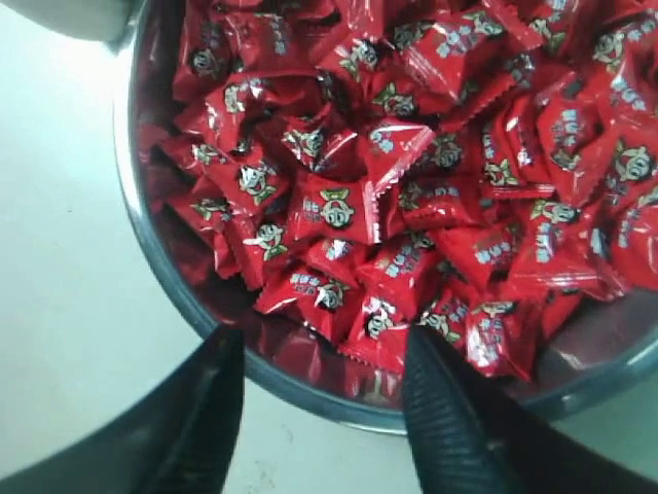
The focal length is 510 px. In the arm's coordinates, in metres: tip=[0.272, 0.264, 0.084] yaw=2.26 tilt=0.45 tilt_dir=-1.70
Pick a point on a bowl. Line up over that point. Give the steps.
Bowl: at (607, 347)
Going straight down, the gripper lands at: (385, 304)
Error right in the picture ≈ 0.073 m
Error up in the picture ≈ -0.007 m
Picture right, in the arm's axes = (cos(yaw), sin(yaw)) = (cos(2.26), sin(2.26)) = (-0.636, 0.772)
Picture up, in the arm's axes = (-sin(yaw), cos(yaw)) = (-0.772, -0.636)
Move = error right * picture right + error up * picture up = 0.073 * (-0.636, 0.772) + (-0.007) * (-0.772, -0.636) = (-0.041, 0.061) m
New position = tip + move = (0.272, 0.264) + (-0.041, 0.061) = (0.231, 0.325) m
Length of the move = sqrt((-0.041)^2 + 0.061^2) = 0.073 m
Already lined up (within 0.02 m)? 0.073 >= 0.02, so no
